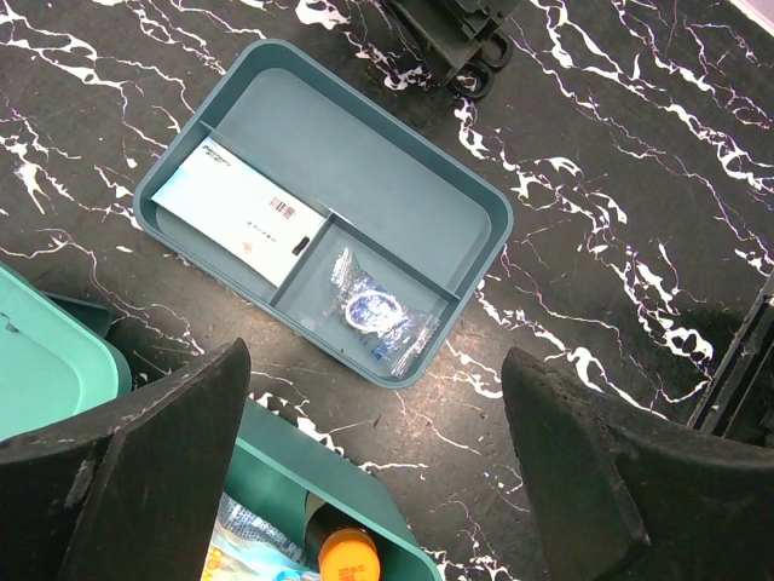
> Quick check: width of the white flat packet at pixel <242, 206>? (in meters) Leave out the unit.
0.056
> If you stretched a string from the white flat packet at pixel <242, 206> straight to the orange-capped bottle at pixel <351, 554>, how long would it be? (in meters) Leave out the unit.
0.220
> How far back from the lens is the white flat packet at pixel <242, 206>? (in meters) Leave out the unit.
0.319
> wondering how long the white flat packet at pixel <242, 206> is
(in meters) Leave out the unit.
0.098
